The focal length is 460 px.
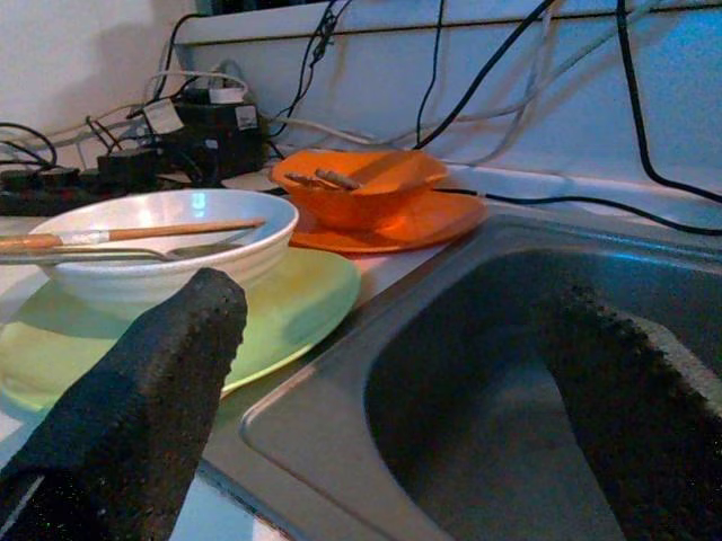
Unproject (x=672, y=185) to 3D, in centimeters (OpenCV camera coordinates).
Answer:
(27.5, -6.9, 39.3)

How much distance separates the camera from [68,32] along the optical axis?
2.203 ft

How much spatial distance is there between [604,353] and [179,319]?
73 mm

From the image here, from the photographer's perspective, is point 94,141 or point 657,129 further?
point 94,141

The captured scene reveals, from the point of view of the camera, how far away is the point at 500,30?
464 millimetres

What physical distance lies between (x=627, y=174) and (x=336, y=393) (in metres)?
0.40

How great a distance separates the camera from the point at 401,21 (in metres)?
0.52

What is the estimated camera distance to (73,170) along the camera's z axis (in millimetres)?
565

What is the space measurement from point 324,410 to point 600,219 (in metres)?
0.38

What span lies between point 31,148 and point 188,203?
478mm

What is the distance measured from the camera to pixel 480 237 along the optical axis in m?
0.44

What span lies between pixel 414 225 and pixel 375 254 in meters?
0.06

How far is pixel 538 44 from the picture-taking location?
0.45 metres

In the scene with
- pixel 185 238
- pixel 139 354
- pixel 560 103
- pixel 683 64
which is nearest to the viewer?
pixel 139 354

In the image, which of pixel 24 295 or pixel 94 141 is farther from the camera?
pixel 94 141

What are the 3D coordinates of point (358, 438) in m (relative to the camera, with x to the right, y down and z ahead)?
(0.000, 0.079, 0.205)

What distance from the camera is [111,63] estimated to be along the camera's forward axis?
2.375 ft

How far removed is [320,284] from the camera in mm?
329

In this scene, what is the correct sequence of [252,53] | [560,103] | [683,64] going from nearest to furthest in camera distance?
1. [683,64]
2. [560,103]
3. [252,53]

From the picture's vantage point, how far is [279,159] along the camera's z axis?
0.71 metres

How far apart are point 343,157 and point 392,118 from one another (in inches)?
3.83

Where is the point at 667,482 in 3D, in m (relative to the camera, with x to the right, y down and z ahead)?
(0.045, 0.032, 0.066)

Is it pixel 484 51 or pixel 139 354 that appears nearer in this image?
pixel 139 354
